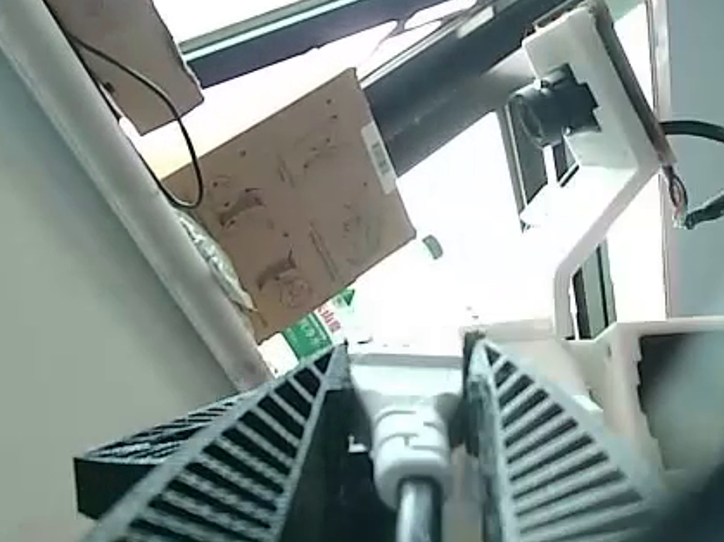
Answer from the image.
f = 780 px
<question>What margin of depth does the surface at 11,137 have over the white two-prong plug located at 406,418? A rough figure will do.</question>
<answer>My estimate is 367 mm.</answer>
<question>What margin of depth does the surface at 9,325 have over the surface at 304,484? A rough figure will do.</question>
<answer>My estimate is 425 mm.</answer>
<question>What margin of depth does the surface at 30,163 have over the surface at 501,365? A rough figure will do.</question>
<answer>My estimate is 384 mm.</answer>
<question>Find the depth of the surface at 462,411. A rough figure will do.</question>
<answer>I'd estimate 128 mm.</answer>
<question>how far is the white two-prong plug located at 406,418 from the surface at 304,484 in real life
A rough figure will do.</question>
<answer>Approximately 24 mm.</answer>
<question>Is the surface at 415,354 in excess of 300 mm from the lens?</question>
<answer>Nope</answer>
